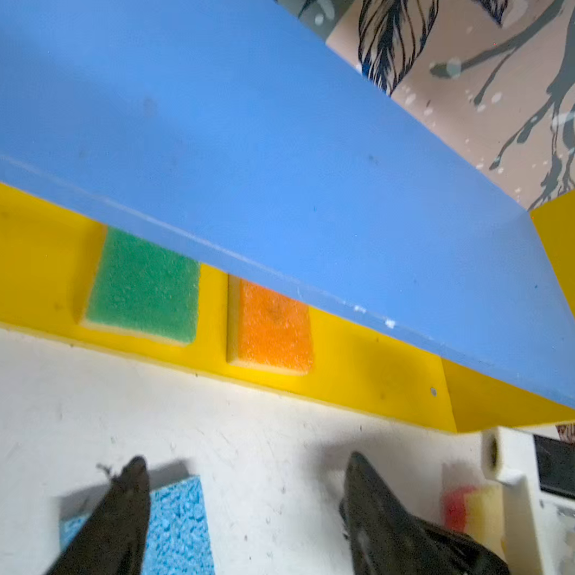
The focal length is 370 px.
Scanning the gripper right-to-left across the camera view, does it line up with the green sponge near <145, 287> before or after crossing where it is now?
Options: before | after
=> after
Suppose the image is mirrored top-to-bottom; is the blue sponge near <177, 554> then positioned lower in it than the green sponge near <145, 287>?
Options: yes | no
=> no
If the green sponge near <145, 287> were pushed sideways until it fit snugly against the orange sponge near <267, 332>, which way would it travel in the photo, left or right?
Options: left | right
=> right
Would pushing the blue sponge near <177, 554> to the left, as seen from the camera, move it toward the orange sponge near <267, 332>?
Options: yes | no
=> no
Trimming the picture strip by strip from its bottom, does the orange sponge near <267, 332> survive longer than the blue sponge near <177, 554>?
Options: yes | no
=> yes
